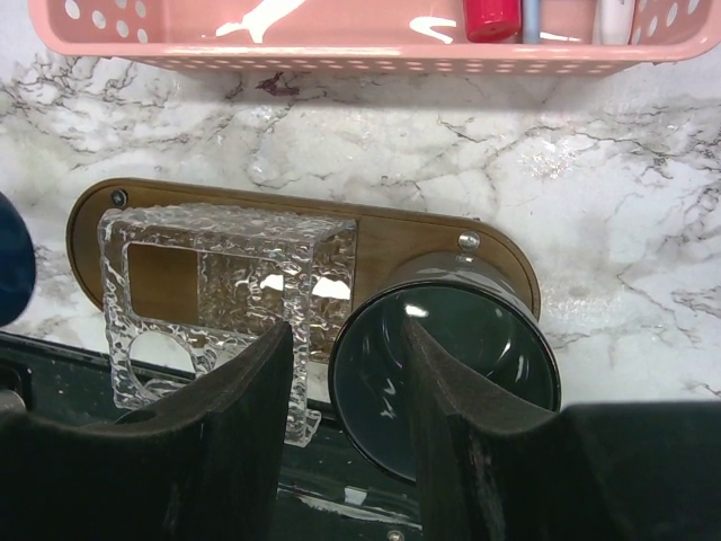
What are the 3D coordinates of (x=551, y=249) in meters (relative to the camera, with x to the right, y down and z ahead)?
(0.111, -0.014, 0.261)

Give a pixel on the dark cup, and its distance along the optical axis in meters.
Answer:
[473, 338], 0.245 meters

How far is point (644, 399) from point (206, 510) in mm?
285

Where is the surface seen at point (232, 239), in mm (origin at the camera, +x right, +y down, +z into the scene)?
(-55, -14, 184)

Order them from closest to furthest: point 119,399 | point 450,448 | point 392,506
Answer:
point 450,448 → point 119,399 → point 392,506

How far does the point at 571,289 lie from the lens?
0.264 metres

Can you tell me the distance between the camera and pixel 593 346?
10.58 inches

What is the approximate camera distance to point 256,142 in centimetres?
28.4

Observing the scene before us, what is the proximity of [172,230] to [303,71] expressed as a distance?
13.6cm

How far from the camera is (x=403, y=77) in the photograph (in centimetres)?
25.6

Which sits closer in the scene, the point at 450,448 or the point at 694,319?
the point at 450,448

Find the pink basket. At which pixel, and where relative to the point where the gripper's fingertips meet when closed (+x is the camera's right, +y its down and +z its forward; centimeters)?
(338, 52), offset (-0.5, -11.1, 3.3)

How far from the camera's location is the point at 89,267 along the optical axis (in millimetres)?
301

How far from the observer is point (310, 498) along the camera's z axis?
1.107 feet

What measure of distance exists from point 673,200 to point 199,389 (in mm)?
263

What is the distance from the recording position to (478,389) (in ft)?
0.282

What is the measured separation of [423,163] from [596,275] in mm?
122

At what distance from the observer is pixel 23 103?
31.3cm

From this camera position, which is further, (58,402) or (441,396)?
(58,402)
